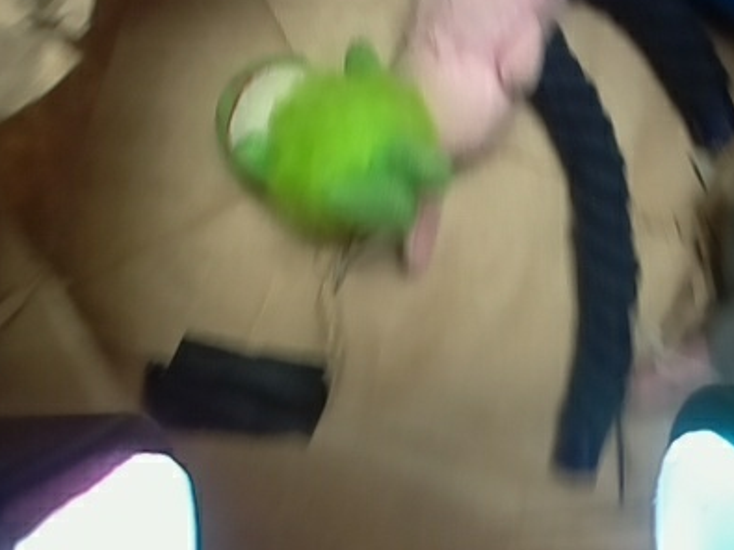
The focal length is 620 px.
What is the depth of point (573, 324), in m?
0.196
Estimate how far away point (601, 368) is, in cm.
18.8
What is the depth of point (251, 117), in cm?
15.6
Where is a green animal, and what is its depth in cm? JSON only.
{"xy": [337, 145], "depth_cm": 14.4}
